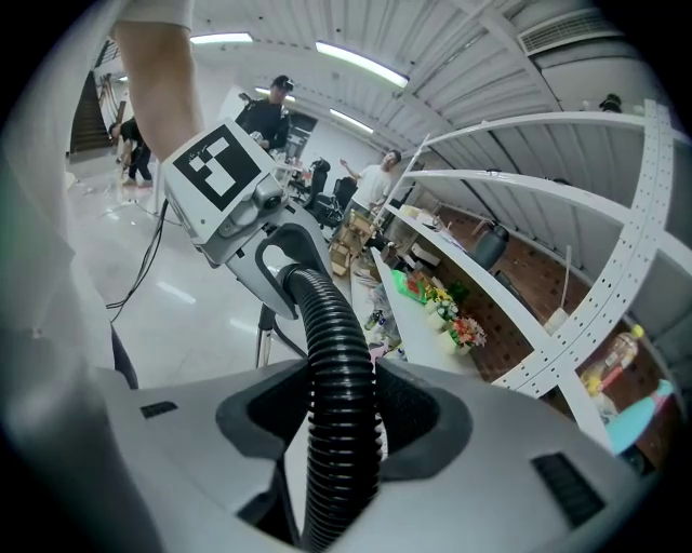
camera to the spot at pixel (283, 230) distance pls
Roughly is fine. It's 174 mm away.
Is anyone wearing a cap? Yes, a person in black.
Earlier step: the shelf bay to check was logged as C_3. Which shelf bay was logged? Bay C_3.
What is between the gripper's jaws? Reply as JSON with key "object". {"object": "black ribbed hose"}
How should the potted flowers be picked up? Grip them gently by the pot, keeping them upright and not squeezing the blooms.
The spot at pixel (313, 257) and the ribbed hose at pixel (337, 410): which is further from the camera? The spot at pixel (313, 257), I'd say.
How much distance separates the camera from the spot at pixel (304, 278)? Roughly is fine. Roughly 160 mm from the viewpoint.
